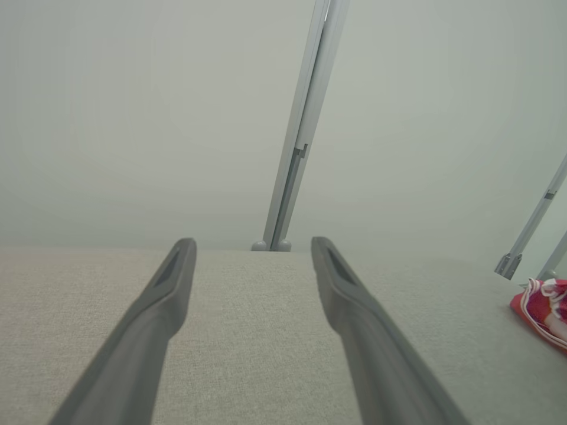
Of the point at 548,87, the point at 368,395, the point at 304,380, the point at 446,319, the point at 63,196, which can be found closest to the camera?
the point at 368,395

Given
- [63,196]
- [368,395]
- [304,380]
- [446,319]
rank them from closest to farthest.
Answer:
1. [368,395]
2. [304,380]
3. [446,319]
4. [63,196]

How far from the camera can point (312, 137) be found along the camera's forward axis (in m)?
0.701

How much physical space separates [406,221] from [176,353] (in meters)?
0.813

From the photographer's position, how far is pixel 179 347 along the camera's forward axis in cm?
22.9

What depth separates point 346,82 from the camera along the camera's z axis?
675 mm

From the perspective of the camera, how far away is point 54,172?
50.6 cm

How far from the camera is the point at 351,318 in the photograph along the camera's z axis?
0.243 ft

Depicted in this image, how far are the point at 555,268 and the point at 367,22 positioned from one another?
102.4 cm

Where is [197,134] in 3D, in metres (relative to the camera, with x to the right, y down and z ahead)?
(-0.177, -0.161, 0.587)

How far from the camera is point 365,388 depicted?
6.3cm

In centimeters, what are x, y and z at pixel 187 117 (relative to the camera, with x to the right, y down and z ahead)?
(-19.1, -18.9, 56.8)

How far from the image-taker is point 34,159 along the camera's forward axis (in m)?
0.485

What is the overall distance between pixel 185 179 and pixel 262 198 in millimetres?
189

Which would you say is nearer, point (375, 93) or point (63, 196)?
point (63, 196)

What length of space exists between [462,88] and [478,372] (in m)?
0.723

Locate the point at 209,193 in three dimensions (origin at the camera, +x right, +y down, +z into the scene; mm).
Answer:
(-167, -42, 646)

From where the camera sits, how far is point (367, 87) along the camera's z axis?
27.34 inches

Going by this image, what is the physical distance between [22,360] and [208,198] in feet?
1.594

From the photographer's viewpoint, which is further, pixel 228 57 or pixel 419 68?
pixel 419 68

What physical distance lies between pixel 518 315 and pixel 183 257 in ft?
1.637

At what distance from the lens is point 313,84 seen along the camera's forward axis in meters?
0.657

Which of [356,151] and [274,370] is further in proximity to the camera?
[356,151]
